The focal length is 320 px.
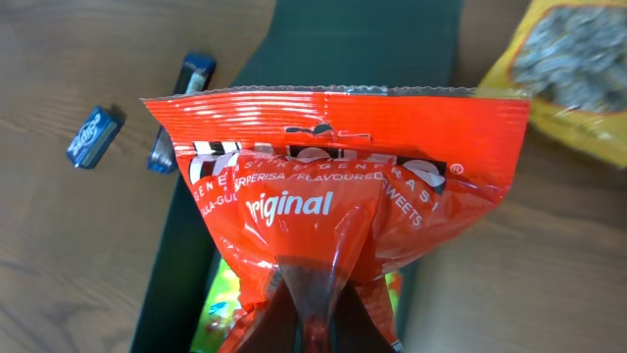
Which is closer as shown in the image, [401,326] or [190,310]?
[401,326]

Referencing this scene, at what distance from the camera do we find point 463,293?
0.808 ft

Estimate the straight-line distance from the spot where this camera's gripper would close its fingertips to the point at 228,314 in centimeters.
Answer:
23.0

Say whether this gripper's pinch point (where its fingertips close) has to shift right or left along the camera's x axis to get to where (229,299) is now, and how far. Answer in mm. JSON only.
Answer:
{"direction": "left", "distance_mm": 75}

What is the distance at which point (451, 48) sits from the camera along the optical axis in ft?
0.911

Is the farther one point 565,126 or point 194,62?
point 194,62

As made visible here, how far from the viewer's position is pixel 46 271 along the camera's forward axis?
41.5cm

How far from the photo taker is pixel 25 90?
519 mm

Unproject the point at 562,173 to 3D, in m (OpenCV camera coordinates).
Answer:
(0.192, -0.001, 0.239)

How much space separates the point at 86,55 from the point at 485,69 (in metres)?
0.543

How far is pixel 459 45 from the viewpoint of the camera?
0.285 meters

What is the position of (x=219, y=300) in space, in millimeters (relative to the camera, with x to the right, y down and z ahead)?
(-85, 118, 298)

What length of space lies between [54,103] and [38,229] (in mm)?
193

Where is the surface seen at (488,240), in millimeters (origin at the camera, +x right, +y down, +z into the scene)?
(139, 52, 248)

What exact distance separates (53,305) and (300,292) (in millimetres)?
476

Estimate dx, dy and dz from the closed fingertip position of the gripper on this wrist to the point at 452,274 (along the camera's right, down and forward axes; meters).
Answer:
(0.113, 0.044, 0.157)

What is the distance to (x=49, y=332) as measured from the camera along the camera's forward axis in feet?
1.282

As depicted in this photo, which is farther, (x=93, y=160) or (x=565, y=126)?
(x=93, y=160)

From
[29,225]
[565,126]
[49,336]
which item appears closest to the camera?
[565,126]

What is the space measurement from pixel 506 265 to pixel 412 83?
6.30 inches

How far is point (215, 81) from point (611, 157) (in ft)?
1.224

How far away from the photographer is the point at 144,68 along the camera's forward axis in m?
0.429

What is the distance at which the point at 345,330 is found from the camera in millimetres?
62

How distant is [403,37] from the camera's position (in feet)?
0.988

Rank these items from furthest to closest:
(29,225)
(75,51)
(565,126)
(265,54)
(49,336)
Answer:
(75,51) → (29,225) → (49,336) → (265,54) → (565,126)

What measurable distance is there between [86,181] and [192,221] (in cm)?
23.4

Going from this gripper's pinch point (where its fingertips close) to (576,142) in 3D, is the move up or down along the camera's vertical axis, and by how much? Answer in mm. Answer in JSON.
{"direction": "up", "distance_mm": 58}
